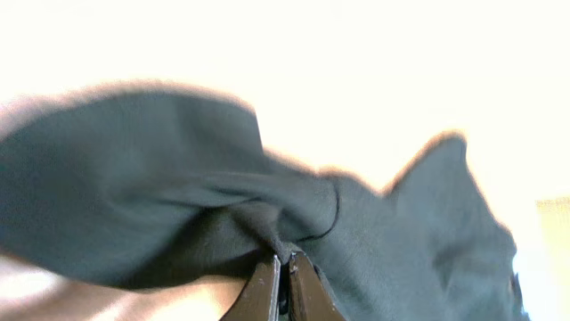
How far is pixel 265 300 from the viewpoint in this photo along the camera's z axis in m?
0.06

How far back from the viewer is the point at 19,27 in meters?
0.14

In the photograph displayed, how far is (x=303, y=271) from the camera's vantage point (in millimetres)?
75

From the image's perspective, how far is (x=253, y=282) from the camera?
69 millimetres

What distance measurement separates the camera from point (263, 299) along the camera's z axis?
0.06 metres

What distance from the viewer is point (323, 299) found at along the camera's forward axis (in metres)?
0.06

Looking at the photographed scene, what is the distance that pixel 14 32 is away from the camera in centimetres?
13.9
